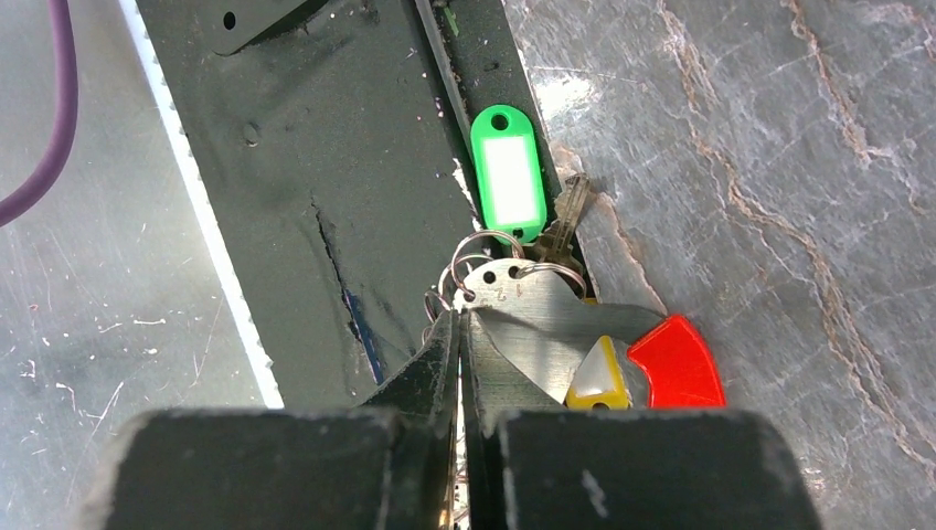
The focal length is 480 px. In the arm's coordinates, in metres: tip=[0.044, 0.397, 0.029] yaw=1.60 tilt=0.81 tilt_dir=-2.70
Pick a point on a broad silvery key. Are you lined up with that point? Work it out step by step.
Broad silvery key: pixel (541, 326)
Spot straight below the gripper: (480, 309)
Offset right in the picture ~ 0.024 m
Offset up in the picture ~ 0.000 m
Picture right, in the arm's axes = (cos(yaw), sin(yaw)) = (cos(1.60), sin(1.60)) = (-0.029, 1.000)
Picture up, in the arm's axes = (-sin(yaw), cos(yaw)) = (-1.000, -0.029)
Move = offset right * picture right + offset up * picture up = 0.024 * (-0.029, 1.000) + 0.000 * (-1.000, -0.029) = (-0.001, 0.024) m
Target = tip + move = (0.044, 0.397) + (-0.001, 0.024) = (0.043, 0.421) m
Distance to move = sqrt((-0.001)**2 + 0.024**2) = 0.024 m
Lined up (within 0.02 m)? 0.024 >= 0.02, so no
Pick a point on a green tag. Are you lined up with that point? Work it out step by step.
Green tag: pixel (510, 178)
Spot straight below the gripper: (480, 309)
Offset right in the picture ~ 0.010 m
Offset up in the picture ~ 0.045 m
Picture right, in the arm's axes = (cos(yaw), sin(yaw)) = (cos(1.60), sin(1.60)) = (-0.029, 1.000)
Picture up, in the arm's axes = (-sin(yaw), cos(yaw)) = (-1.000, -0.029)
Move = offset right * picture right + offset up * picture up = 0.010 * (-0.029, 1.000) + 0.045 * (-1.000, -0.029) = (-0.045, 0.009) m
Target = tip + move = (0.044, 0.397) + (-0.045, 0.009) = (-0.001, 0.406) m
Distance to move = sqrt((-0.045)**2 + 0.009**2) = 0.046 m
Lined up (within 0.02 m)? 0.046 >= 0.02, so no
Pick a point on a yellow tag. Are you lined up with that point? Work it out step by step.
Yellow tag: pixel (597, 382)
Spot straight below the gripper: (480, 309)
Offset right in the picture ~ 0.042 m
Offset up in the picture ~ -0.016 m
Picture right, in the arm's axes = (cos(yaw), sin(yaw)) = (cos(1.60), sin(1.60)) = (-0.029, 1.000)
Picture up, in the arm's axes = (-sin(yaw), cos(yaw)) = (-1.000, -0.029)
Move = offset right * picture right + offset up * picture up = 0.042 * (-0.029, 1.000) + (-0.016) * (-1.000, -0.029) = (0.015, 0.042) m
Target = tip + move = (0.044, 0.397) + (0.015, 0.042) = (0.059, 0.439) m
Distance to move = sqrt(0.015**2 + 0.042**2) = 0.045 m
Lined up (within 0.02 m)? 0.045 >= 0.02, so no
